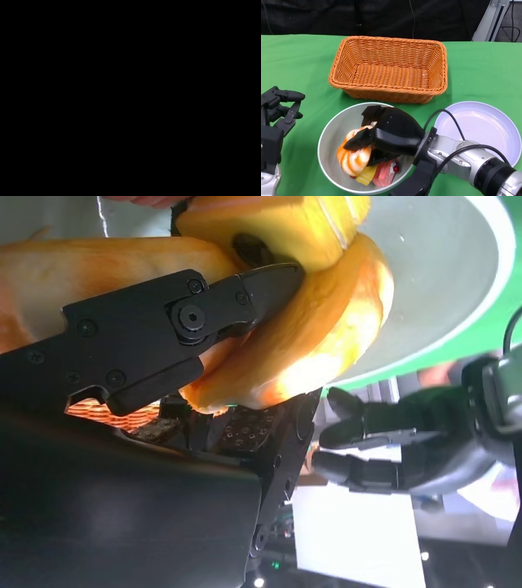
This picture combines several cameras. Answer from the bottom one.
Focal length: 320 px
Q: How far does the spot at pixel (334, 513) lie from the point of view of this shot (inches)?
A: 99.0 in
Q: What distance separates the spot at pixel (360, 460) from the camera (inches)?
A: 10.5 in
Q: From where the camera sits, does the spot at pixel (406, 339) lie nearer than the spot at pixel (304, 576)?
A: yes
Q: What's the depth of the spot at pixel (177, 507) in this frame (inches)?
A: 2.5 in
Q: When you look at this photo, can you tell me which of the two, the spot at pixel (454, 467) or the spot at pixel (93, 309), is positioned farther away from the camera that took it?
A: the spot at pixel (454, 467)
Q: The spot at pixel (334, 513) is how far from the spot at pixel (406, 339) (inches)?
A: 102.4 in
